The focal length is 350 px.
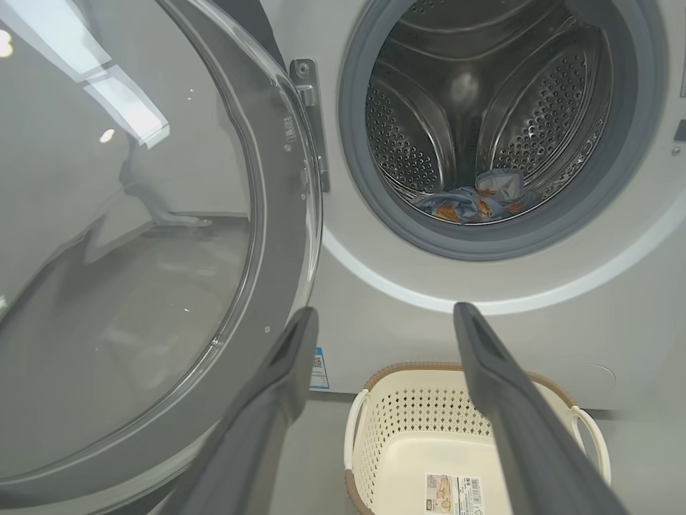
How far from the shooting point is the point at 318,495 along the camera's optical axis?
0.48 metres

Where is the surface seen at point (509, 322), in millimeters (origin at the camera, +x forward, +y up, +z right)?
(488, -95, 245)

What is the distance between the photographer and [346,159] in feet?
1.36

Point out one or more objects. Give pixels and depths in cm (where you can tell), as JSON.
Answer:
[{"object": "drum", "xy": [549, 106], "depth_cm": 63.6}, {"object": "clothes", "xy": [474, 202]}]

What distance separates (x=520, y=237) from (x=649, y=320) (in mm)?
213

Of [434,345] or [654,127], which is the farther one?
[434,345]

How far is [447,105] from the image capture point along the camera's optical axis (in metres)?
0.67

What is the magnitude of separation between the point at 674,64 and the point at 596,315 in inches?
11.96

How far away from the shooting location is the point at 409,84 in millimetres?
665

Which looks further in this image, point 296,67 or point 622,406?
point 622,406

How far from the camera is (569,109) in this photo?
62.6cm

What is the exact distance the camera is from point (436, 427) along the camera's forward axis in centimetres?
52.7

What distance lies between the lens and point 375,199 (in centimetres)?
43.4

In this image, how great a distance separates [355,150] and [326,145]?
3.3 cm

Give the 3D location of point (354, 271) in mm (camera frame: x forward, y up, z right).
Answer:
(480, -19, 16)

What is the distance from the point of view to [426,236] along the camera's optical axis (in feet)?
1.49

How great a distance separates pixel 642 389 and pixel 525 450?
0.64m

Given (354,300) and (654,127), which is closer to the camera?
(654,127)
